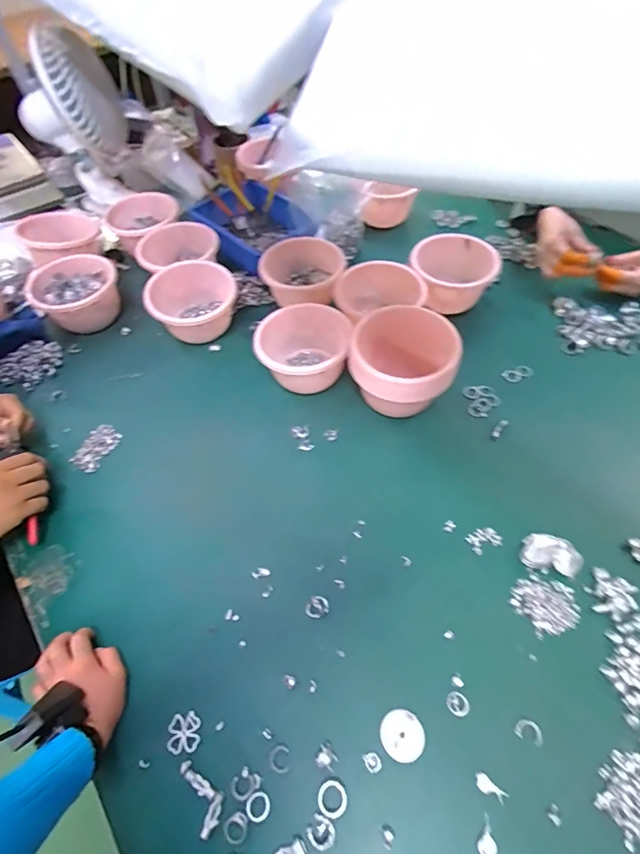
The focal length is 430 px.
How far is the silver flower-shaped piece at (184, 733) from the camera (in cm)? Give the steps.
Edge pixels: (189, 711), (189, 755)
Actual span ≈ 4.6 cm
Apparent span = 755 - 711 = 44 px
Depth = focal length * actual span / apparent span = 430 * 4.6 / 44 = 45.0 cm
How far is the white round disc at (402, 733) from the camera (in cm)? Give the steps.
Edge pixels: (402, 709), (402, 764)
Actual span ≈ 5.7 cm
Apparent span = 764 - 709 = 55 px
Depth = focal length * actual span / apparent span = 430 * 5.7 / 55 = 44.6 cm
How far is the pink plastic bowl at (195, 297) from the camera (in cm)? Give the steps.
Edge pixels: (142, 299), (237, 299)
Actual span ≈ 17.1 cm
Apparent span = 237 - 142 = 95 px
Depth = focal length * actual span / apparent span = 430 * 17.1 / 95 = 77.4 cm
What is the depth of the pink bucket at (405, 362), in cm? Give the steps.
Edge pixels: (347, 359), (462, 359)
Actual span ≈ 17.5 cm
Apparent span = 462 - 347 = 115 px
Depth = focal length * actual span / apparent span = 430 * 17.5 / 115 = 65.4 cm
